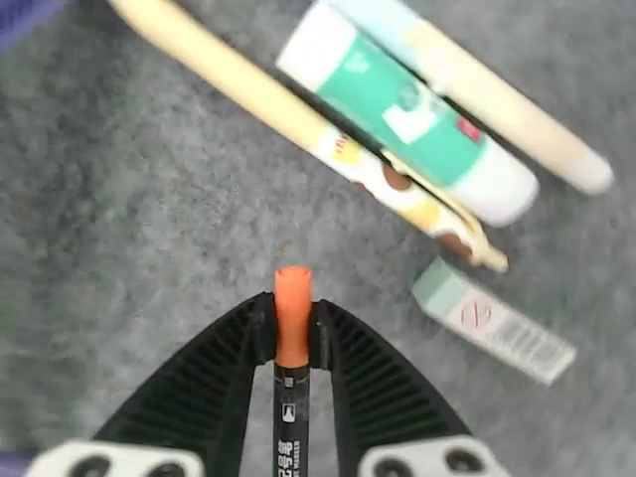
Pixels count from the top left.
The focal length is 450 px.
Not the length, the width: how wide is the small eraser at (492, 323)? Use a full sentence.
The small eraser at (492, 323) has a width of 1.8 centimeters.

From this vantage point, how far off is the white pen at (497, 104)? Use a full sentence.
Looking through the camera, the white pen at (497, 104) is about 13.6 centimeters away.

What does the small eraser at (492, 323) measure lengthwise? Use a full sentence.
Along its longest axis, the small eraser at (492, 323) measures 6.1 centimeters.

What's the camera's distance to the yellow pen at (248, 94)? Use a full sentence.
The estimated depth of the yellow pen at (248, 94) from the camera is 12.6 centimeters.

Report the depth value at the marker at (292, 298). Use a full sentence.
The distance from the camera to the marker at (292, 298) is 11.7 centimeters.

